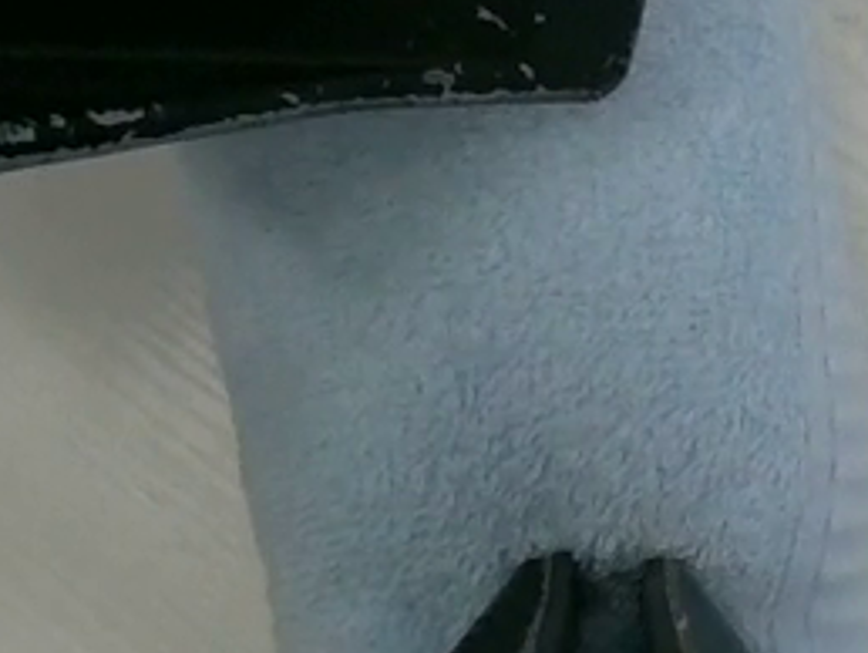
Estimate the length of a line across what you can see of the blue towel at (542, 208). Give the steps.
Actual size ≈ 7.5 cm
Edge pixels: (206, 270), (825, 157)
Apparent size = √((825 - 206)² + (270 - 157)²) = 629 px
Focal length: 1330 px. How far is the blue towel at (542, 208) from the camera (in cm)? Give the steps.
Distance = focal length · actual size / apparent size = 1330 · 7.5 / 629 = 15.9 cm
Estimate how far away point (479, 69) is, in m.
0.12
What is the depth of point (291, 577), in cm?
15.3
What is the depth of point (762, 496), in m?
0.14
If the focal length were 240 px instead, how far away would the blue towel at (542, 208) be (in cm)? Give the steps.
Distance = focal length · actual size / apparent size = 240 · 7.5 / 629 = 2.9 cm
